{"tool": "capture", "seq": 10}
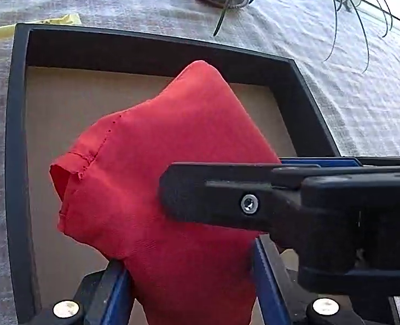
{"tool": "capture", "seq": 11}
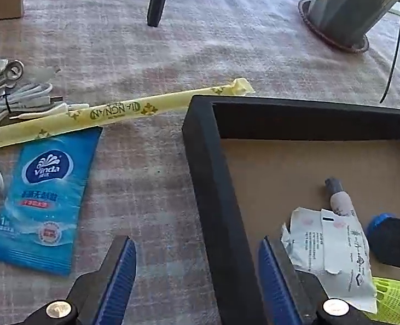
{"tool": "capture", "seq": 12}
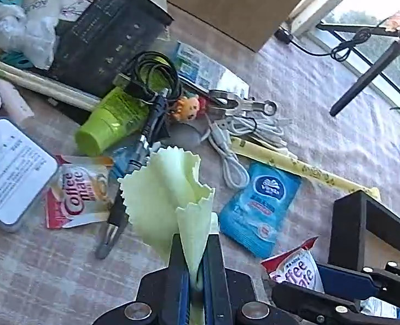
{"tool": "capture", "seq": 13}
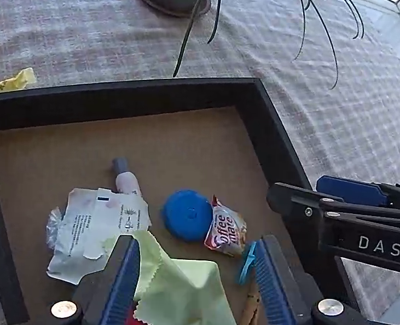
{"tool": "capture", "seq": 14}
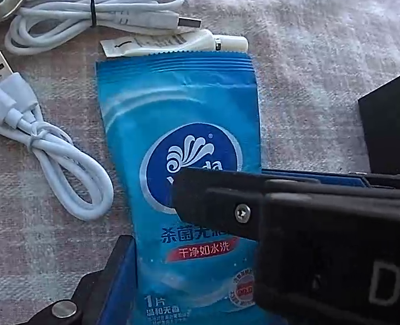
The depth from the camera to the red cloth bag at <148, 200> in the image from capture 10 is 106 millimetres.
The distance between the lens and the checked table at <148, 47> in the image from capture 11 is 344 millimetres.
